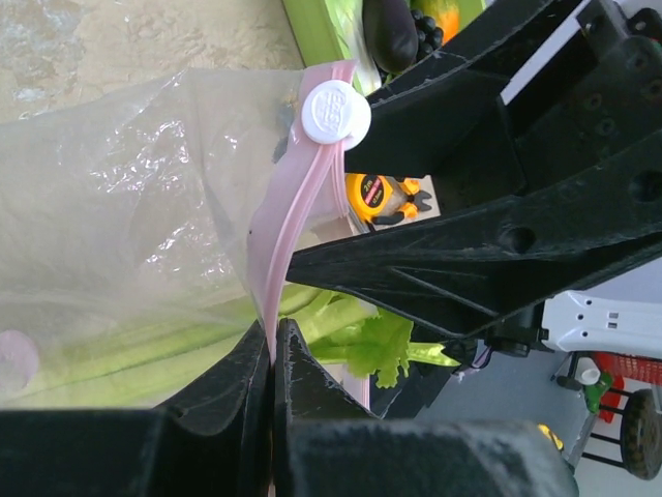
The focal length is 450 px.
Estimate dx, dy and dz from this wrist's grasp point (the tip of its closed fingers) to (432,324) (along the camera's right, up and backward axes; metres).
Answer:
(0.056, -0.004, -0.026)

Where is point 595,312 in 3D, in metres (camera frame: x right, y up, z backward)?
(0.274, -0.066, -0.481)

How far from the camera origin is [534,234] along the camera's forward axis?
0.13 meters

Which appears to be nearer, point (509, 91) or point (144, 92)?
point (509, 91)

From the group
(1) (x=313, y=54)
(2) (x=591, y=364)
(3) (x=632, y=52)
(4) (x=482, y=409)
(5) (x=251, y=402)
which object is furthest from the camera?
(2) (x=591, y=364)

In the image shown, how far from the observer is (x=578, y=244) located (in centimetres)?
12.2

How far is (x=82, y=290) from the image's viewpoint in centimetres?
32.6

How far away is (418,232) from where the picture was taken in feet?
0.47

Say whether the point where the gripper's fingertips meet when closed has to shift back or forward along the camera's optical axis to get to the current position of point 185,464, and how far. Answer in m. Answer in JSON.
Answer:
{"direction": "back", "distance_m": 0.107}

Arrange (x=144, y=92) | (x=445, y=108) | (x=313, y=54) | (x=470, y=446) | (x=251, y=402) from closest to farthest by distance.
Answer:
1. (x=470, y=446)
2. (x=251, y=402)
3. (x=445, y=108)
4. (x=144, y=92)
5. (x=313, y=54)

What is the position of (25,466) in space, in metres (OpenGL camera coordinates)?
(-0.021, -0.015, -0.028)

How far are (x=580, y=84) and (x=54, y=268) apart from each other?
338 millimetres

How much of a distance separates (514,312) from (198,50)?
0.36 metres

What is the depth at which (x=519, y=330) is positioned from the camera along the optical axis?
518 mm

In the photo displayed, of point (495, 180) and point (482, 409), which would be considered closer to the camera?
point (495, 180)

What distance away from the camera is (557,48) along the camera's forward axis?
0.566 feet

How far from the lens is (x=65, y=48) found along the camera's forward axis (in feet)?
1.06

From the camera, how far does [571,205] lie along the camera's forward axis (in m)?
0.12

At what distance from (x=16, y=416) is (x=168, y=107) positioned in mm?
388

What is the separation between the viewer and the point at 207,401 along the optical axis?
0.254ft

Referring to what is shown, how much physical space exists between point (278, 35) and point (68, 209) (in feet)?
0.90

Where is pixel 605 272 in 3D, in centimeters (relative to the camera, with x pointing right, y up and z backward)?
(8.1, -0.7, -13.7)

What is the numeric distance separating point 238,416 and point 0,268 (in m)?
0.32

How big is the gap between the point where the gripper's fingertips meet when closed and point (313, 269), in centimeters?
2.2

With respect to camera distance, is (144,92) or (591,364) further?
(591,364)

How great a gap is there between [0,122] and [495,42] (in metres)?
0.32

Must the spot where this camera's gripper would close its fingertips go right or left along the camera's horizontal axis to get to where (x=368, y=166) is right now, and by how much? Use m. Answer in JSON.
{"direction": "right", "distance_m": 0.034}
